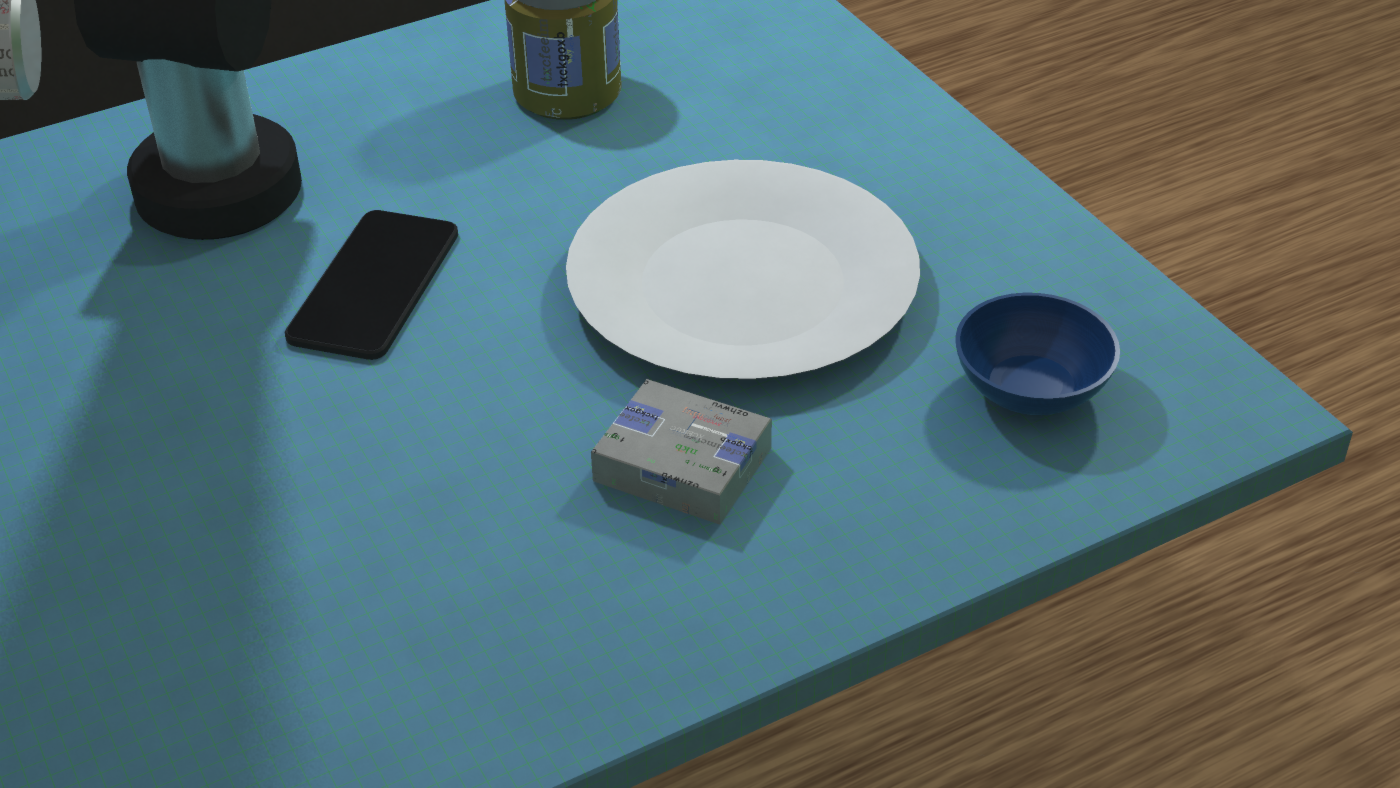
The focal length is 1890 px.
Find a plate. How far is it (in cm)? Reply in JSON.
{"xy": [743, 269], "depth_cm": 133.9}
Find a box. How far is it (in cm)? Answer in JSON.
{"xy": [682, 451], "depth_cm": 116.8}
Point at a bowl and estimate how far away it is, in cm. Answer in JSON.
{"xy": [1036, 352], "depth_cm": 126.6}
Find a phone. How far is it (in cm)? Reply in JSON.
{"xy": [372, 285], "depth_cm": 132.5}
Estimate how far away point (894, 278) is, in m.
1.311
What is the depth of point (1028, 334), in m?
1.267
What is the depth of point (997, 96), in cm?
277.5
